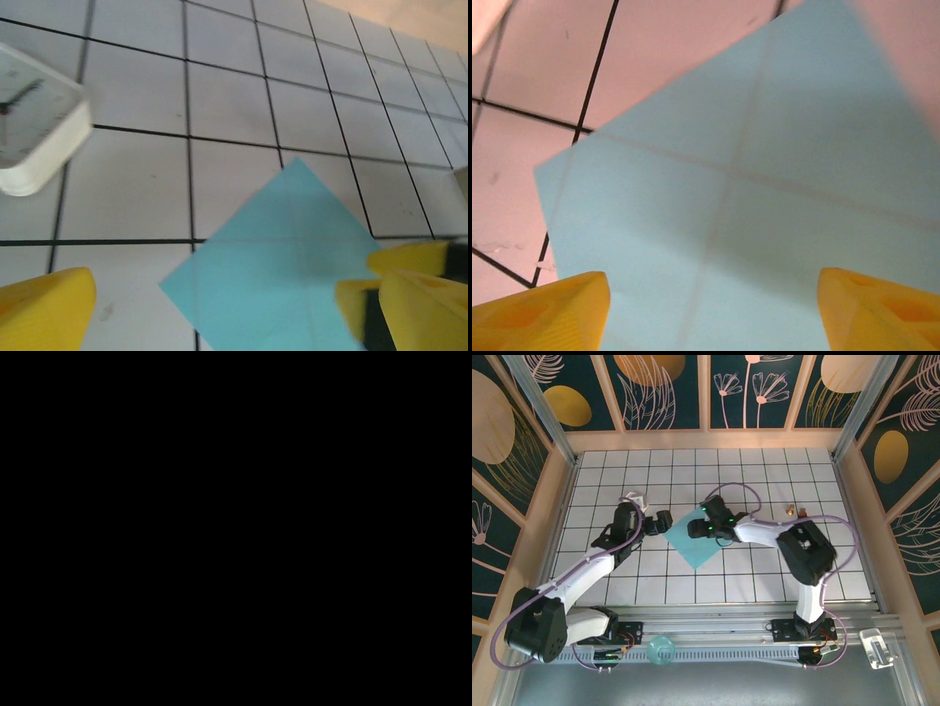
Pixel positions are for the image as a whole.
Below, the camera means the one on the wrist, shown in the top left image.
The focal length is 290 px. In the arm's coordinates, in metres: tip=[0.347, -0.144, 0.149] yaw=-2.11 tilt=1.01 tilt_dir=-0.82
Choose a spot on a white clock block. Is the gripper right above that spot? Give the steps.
White clock block: at (33, 139)
Where the gripper would land: (159, 309)
Offset right in the picture ≈ -0.102 m
Offset up in the picture ≈ 0.099 m
Picture right, in the arm's axes = (cos(yaw), sin(yaw)) = (cos(-2.11), sin(-2.11)) = (-0.513, -0.858)
Picture up, in the arm's axes = (-sin(yaw), cos(yaw)) = (0.858, -0.513)
Move = offset right × picture right + offset up × picture up = -0.102 × (-0.513, -0.858) + 0.099 × (0.858, -0.513) = (0.137, 0.037) m
Goal = tip + move = (0.347, -0.144) + (0.137, 0.037) = (0.484, -0.107) m
Length of the move = √(0.137² + 0.037²) = 0.142 m
Lined up (within 0.02 m)? 0.142 ≥ 0.02, so no
